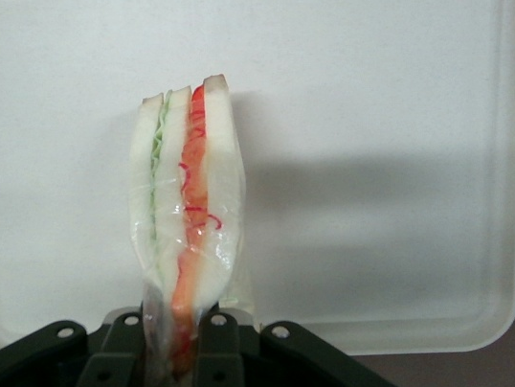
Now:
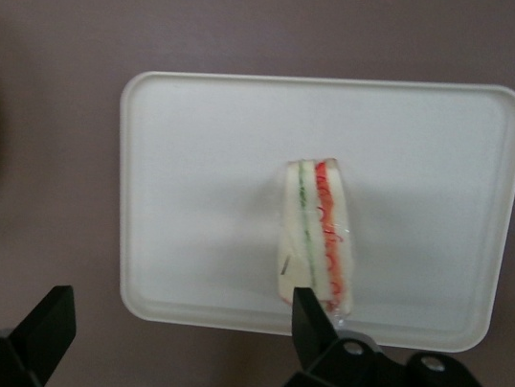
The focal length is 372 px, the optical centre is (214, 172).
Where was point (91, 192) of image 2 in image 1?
out of view
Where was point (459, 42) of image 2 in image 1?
out of view
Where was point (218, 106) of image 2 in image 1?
[47, 27]
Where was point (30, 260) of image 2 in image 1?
out of view
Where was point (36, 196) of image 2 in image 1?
out of view
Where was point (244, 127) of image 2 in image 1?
[92, 53]
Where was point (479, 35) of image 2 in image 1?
out of view
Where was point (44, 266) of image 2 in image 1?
out of view
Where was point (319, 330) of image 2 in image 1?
on the gripper
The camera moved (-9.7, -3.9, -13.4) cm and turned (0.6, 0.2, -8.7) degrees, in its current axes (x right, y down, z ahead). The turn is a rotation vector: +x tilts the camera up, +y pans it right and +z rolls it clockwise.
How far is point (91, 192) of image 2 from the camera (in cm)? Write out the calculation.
In image 1: out of view, so can't triangulate
Depth ≈ 40.2 cm
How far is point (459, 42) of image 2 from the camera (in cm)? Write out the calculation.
In image 1: out of view, so can't triangulate
Depth ≈ 33.5 cm
